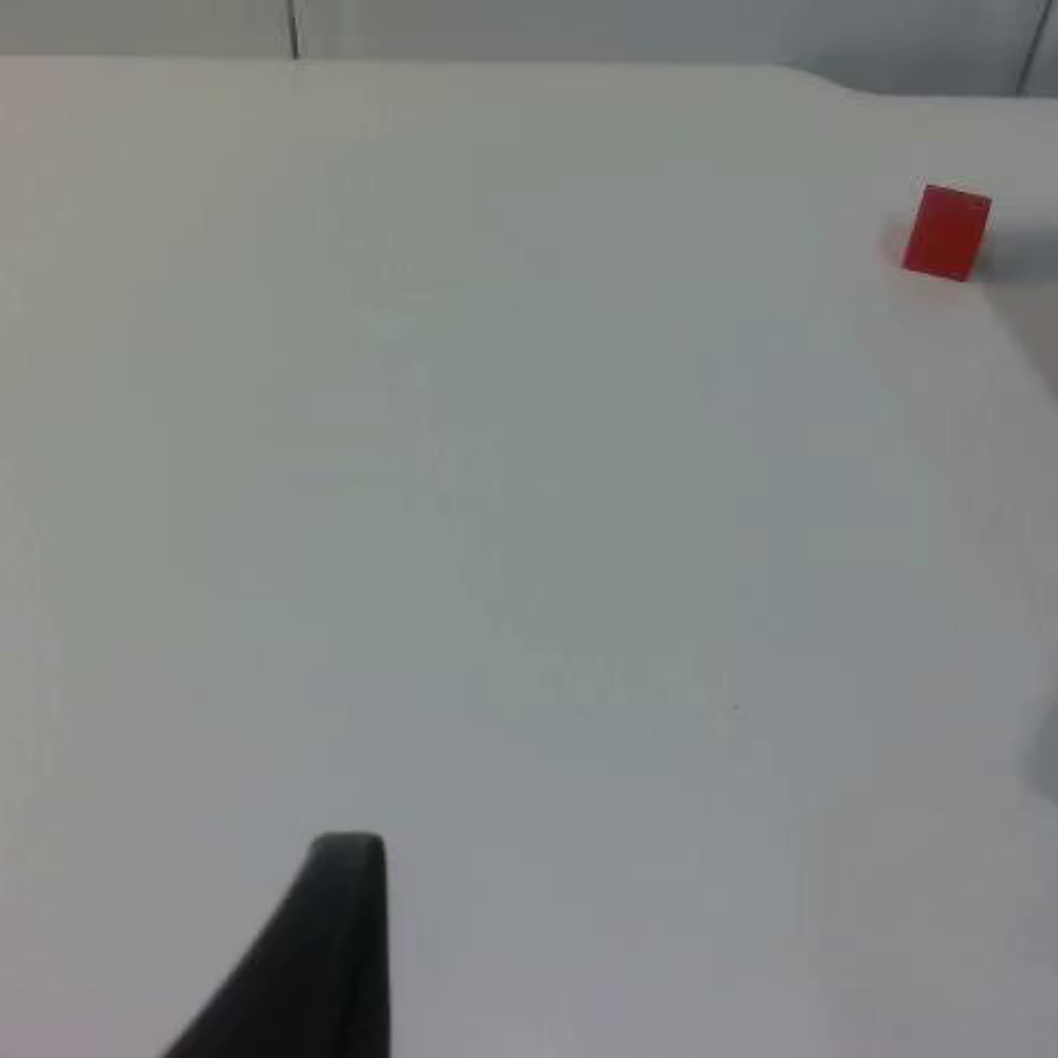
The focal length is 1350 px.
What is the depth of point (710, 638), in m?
0.489
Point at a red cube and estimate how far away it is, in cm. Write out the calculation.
Position in the image: (946, 232)
Edge pixels: (916, 223), (977, 241)
Apparent size = √((977 - 916)² + (241 - 223)²) = 64 px
Actual size ≈ 2.8 cm
Depth = focal length · actual size / apparent size = 1350 · 2.8 / 64 = 59.1 cm
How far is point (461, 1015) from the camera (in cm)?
40.0
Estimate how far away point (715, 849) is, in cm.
43.5
